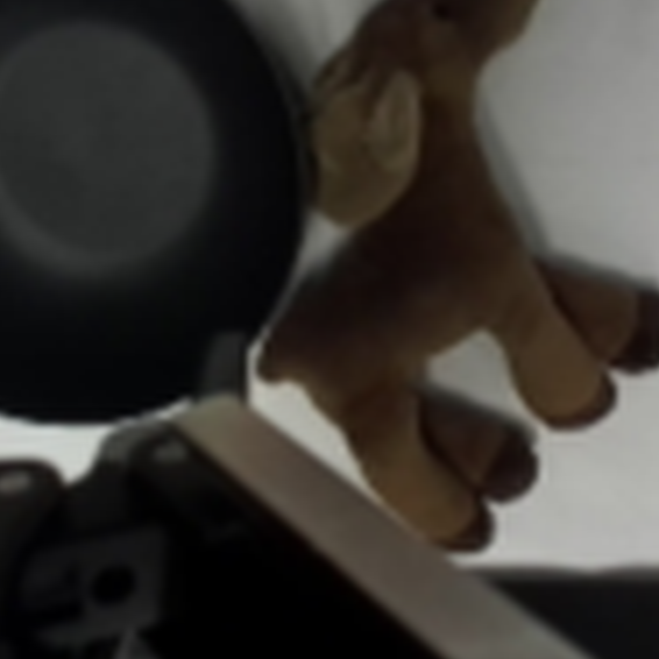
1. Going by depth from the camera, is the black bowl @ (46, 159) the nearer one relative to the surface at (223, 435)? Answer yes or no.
No.
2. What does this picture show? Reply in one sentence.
A dim, blurry close-up shows a brown four-legged stuffed animal on a pale surface, next to a round black object, with part of a gripper at the lower left.
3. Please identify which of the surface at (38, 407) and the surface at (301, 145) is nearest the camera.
The surface at (301, 145).
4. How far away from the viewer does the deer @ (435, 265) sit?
11.1 in.
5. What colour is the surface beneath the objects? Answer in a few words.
White or pale grey
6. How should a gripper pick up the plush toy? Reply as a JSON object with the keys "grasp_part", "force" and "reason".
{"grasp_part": "the middle of the body", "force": "gentle but firm", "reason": "it looks soft, so it should squash a little and hold without needing a hard squeeze"}
